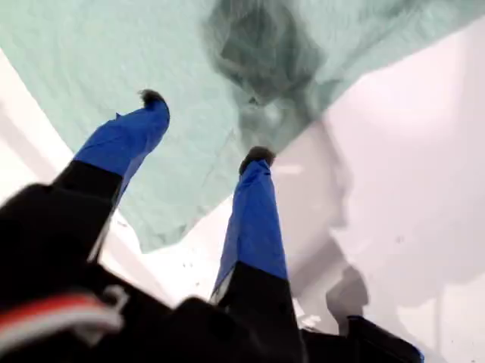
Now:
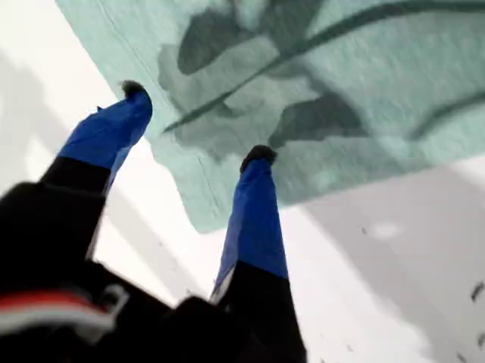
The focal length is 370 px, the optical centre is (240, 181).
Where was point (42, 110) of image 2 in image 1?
[0, 106]
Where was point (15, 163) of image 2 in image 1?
out of view
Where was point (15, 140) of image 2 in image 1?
out of view
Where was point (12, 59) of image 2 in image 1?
out of view
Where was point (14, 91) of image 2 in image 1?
out of view
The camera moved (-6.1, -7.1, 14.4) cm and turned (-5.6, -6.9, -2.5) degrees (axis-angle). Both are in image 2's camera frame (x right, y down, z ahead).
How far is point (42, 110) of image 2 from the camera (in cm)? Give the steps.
Same point in image 1: (0, 106)
Lens distortion: small
With the camera's turn undone = (0, 106) rotated by (5.6, 6.9, 2.5) degrees = (58, 65)
Shift in y = 65 - 110 = -45 px
Pixels from centre = 65 - 181 = -116 px
Depth = (focal length · move down - pixels from centre · move ahead) / shift = (370 · (-7.1) - (-116) · 14.4) / (-45) = (-2627 - (-1670.4)) / (-45) = -956.6 / (-45) = 21.3 cm
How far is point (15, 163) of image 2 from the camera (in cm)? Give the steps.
Same point in image 1: out of view, so can't triangulate
Estimated depth ≈ 25.2 cm
